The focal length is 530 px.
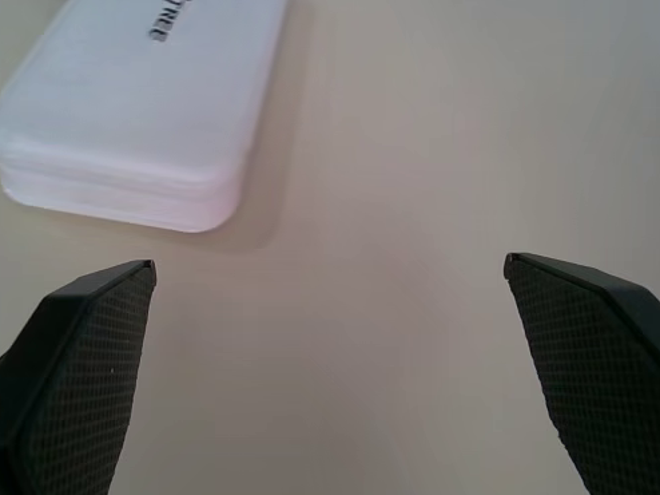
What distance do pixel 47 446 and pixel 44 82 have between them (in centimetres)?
13.0

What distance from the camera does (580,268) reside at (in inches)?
3.42

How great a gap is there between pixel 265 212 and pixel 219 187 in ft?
0.109

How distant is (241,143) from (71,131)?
0.049 m

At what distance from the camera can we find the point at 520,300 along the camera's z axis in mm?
100

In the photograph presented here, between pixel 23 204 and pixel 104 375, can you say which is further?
pixel 23 204

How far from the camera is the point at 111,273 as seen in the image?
0.087 metres

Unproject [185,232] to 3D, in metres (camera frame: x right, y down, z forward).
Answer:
(-0.048, -0.005, 0.172)

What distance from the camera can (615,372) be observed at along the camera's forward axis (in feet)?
0.237

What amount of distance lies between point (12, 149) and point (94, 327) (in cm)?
9.8

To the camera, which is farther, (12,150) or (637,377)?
(12,150)

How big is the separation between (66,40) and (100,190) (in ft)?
0.182

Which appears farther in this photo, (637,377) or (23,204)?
(23,204)

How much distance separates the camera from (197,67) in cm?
17.1

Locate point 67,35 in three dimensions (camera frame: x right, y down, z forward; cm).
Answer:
(-8.7, -7.0, 16.5)

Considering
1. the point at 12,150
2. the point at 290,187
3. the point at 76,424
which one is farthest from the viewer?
the point at 290,187

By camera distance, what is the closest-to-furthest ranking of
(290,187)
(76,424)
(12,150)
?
(76,424) < (12,150) < (290,187)

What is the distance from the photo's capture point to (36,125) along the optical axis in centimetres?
14.3

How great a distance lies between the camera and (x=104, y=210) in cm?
15.9

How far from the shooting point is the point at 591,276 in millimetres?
82

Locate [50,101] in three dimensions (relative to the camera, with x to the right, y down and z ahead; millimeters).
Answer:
(-83, -43, 149)

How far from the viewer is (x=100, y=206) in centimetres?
15.8

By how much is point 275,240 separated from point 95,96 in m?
0.073
